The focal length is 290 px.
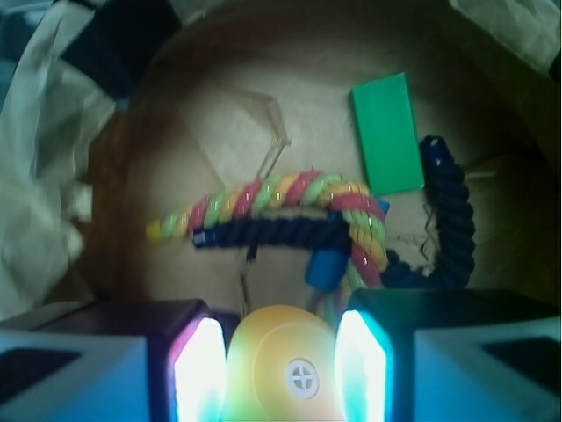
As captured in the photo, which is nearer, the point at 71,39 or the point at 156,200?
the point at 71,39

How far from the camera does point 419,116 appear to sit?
16.1cm

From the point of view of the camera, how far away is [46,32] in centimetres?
8.9

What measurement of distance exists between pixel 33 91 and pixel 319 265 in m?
0.148

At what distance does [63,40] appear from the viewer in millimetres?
89

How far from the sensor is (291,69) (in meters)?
0.165

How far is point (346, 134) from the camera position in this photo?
0.168 m

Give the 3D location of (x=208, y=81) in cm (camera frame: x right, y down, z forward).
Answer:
(-3.4, -7.9, 16.8)

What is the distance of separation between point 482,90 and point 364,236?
11.5 centimetres

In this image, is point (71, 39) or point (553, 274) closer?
point (71, 39)

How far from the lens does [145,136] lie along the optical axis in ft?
0.570

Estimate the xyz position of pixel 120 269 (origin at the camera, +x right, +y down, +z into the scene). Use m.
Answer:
(-0.094, 0.035, 0.183)

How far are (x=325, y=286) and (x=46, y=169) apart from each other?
141 mm

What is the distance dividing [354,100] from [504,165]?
96mm

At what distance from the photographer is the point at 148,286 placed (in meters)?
0.184

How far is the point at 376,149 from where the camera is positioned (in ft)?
0.507

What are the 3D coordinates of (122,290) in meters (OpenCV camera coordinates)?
(-0.094, 0.049, 0.185)

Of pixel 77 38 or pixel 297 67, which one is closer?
pixel 77 38

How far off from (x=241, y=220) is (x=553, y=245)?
18.4 centimetres

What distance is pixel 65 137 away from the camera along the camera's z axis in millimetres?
95

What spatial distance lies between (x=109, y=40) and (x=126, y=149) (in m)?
0.090
